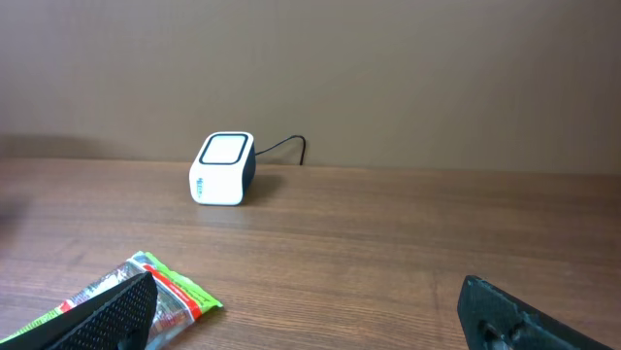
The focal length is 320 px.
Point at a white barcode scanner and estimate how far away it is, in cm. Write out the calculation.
Pixel: (223, 168)
Endpoints: (191, 168), (255, 168)
Span in the image = 255 - 191 = 64 px
True span ≈ 10.5 cm
Depth = focal length * true span / span in the image = 320 * 10.5 / 64 = 52.5 cm
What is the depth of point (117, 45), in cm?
60.7
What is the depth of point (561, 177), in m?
0.551
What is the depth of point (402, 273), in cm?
35.9
